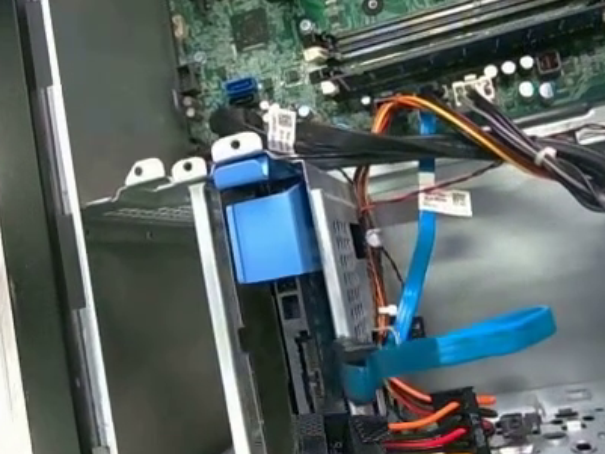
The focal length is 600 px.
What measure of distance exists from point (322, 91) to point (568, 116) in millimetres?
130

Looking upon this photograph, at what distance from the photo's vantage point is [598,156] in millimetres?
243

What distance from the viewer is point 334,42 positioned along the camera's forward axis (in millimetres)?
323

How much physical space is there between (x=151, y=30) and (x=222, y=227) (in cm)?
17.5

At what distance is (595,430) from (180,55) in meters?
0.295

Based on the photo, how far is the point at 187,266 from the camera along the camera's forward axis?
32.3cm

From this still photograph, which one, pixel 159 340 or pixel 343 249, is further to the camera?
pixel 159 340

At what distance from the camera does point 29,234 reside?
195mm

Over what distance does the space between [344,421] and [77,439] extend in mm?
87

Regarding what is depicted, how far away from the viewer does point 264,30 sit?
34.3 centimetres

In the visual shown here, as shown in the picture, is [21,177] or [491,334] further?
[21,177]

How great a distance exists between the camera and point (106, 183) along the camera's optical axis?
9.40 inches

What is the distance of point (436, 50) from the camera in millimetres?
289

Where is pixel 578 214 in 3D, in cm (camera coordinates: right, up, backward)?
(14.5, 0.6, -31.3)

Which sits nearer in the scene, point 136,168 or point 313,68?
point 136,168

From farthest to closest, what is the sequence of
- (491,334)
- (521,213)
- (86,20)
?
(521,213) → (86,20) → (491,334)

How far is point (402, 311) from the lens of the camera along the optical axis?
264 millimetres

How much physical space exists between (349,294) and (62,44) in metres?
0.146

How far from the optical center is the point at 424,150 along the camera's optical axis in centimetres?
26.8

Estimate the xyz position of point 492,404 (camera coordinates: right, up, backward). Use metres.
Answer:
(0.100, -0.093, -0.316)

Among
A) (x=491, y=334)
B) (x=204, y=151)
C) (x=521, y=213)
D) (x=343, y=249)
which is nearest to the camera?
(x=491, y=334)

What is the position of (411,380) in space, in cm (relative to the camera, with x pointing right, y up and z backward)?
(6.0, -8.5, -33.2)

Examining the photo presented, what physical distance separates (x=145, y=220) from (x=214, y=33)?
138mm
